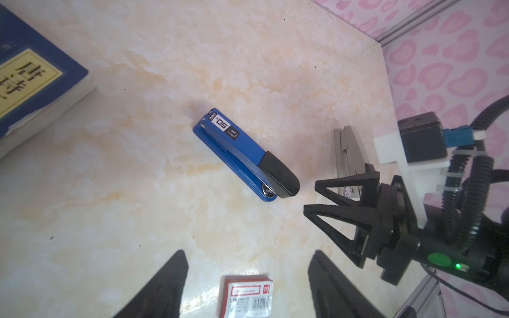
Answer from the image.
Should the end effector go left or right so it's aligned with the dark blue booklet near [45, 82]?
left

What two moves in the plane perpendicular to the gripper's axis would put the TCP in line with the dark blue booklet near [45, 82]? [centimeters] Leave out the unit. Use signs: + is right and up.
[-16.9, 7.5]

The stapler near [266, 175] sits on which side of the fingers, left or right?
right

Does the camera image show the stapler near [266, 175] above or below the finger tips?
above

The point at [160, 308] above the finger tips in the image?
no

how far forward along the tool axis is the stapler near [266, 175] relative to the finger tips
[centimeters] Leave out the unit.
12.6

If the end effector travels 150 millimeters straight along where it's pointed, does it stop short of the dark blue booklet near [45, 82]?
no

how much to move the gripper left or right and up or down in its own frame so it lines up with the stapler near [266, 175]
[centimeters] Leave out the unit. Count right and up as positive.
[2.5, -2.7]

